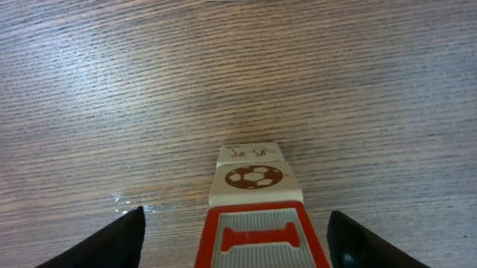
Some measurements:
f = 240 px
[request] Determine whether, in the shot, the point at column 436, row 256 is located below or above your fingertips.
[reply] Below
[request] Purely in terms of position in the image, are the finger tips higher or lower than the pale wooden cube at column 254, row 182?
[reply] Lower
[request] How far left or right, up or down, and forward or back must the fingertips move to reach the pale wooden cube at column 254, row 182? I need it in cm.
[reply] Right: 0.7 centimetres, up: 1.3 centimetres and forward: 0.8 centimetres
